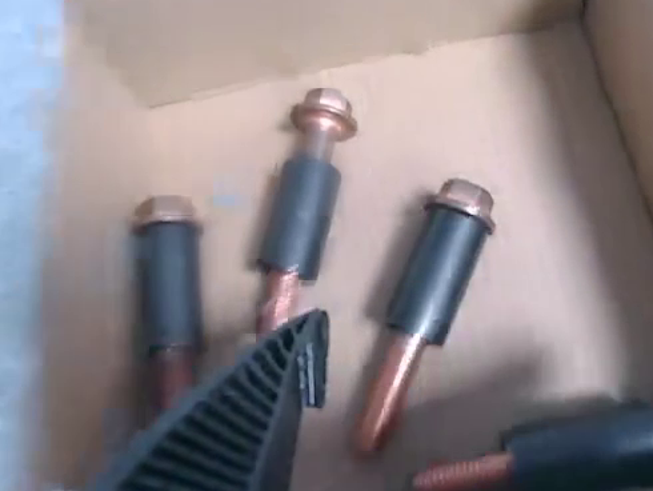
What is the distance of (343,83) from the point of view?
7.79 inches

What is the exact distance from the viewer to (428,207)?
16.5cm

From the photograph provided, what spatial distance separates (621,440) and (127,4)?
16.5 cm

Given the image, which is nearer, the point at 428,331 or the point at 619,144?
the point at 428,331

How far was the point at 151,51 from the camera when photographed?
0.181 meters

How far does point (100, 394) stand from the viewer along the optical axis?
5.95 inches

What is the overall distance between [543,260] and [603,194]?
0.027 m

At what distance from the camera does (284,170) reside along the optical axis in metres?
0.178

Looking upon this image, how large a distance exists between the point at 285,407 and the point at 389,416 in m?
0.056

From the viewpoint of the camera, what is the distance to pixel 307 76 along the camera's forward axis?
202 mm

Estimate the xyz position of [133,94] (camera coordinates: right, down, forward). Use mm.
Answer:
(-62, -49, 199)

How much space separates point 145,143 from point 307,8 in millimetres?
69

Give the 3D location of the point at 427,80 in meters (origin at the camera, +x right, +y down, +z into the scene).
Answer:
(0.033, -0.054, 0.192)

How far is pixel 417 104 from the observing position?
0.190m

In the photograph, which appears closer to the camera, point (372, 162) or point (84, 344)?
point (84, 344)

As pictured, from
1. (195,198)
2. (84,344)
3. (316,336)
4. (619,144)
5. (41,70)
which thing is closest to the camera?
(316,336)

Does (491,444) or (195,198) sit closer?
(491,444)

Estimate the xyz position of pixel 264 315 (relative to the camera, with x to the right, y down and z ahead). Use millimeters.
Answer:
(-17, 19, 166)

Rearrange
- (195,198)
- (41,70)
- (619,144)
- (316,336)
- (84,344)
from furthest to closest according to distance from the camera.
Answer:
(41,70), (195,198), (619,144), (84,344), (316,336)

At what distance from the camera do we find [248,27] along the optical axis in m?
0.177

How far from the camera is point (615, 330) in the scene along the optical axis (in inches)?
6.09

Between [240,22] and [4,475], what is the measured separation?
14.3cm

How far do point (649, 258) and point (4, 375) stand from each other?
0.189 m
